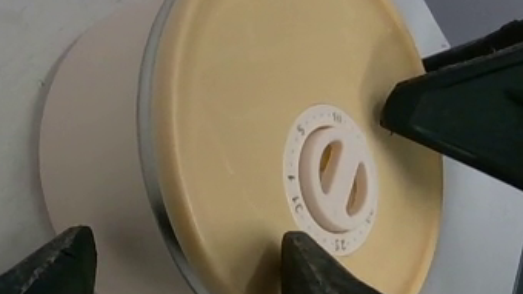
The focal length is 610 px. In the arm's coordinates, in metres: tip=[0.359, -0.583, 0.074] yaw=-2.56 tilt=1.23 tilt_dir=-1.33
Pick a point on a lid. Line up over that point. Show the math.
Lid: at (285, 46)
Spot straight below the gripper: (185, 243)
Error right in the image ≈ 0.021 m
Error up in the image ≈ 0.052 m
Image right, in the arm's axes = (cos(yaw), sin(yaw)) = (cos(-2.56), sin(-2.56)) = (-0.836, -0.549)
Image up, in the arm's axes = (-sin(yaw), cos(yaw)) = (0.549, -0.836)
Move = error right × image right + error up × image up = 0.021 × (-0.836, -0.549) + 0.052 × (0.549, -0.836) = (0.011, -0.055) m
Goal = tip + move = (0.359, -0.583) + (0.011, -0.055) = (0.370, -0.638) m
Distance to move = √(0.011² + (-0.055)²) = 0.056 m
Already lined up (within 0.02 m)? 0.056 ≥ 0.02, so no
